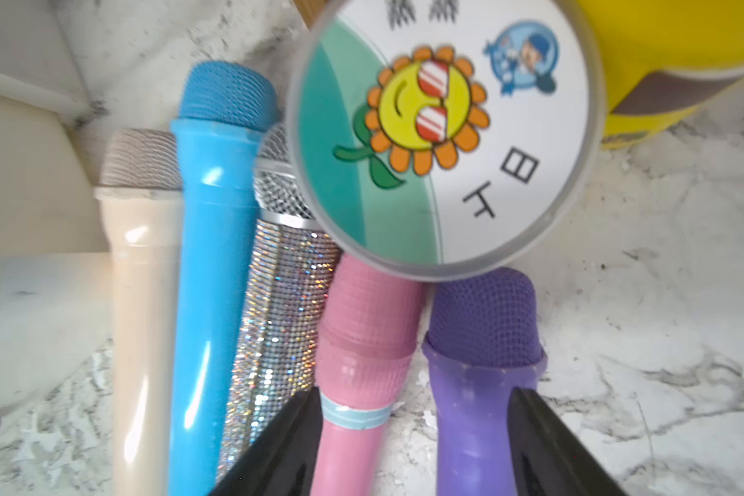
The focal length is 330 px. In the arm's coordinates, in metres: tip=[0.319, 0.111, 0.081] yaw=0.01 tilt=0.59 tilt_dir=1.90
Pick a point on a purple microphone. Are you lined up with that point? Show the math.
Purple microphone: pixel (484, 320)
Going straight down, the gripper lands at: (424, 373)
Gap right in the picture ≈ 0.023 m
Gap up in the picture ≈ 0.021 m
Picture right, in the arm's axes = (cos(yaw), sin(yaw)) = (cos(0.01), sin(0.01)) = (1.000, 0.010)
Picture up, in the arm's axes = (-sin(yaw), cos(yaw)) = (-0.010, 1.000)
Move = gap right · picture right + gap up · picture up = 0.023 · (1.000, 0.010) + 0.021 · (-0.010, 1.000) = (0.023, 0.021) m
New position = tip + move = (0.319, 0.111) + (0.023, 0.021) = (0.342, 0.132) m
Distance to move = √(0.023² + 0.021²) = 0.031 m
Lined up (within 0.02 m)? 0.031 ≥ 0.02, so no
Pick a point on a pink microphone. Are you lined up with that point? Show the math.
Pink microphone: pixel (370, 320)
Going straight down, the gripper lands at: (424, 373)
Gap right in the picture ≈ -0.021 m
Gap up in the picture ≈ 0.018 m
Picture right, in the arm's axes = (cos(yaw), sin(yaw)) = (cos(0.01), sin(0.01)) = (1.000, 0.010)
Picture up, in the arm's axes = (-sin(yaw), cos(yaw)) = (-0.010, 1.000)
Move = gap right · picture right + gap up · picture up = -0.021 · (1.000, 0.010) + 0.018 · (-0.010, 1.000) = (-0.021, 0.018) m
New position = tip + move = (0.319, 0.111) + (-0.021, 0.018) = (0.298, 0.129) m
Distance to move = √((-0.021)² + 0.018²) = 0.028 m
Lined up (within 0.02 m)? 0.028 ≥ 0.02, so no
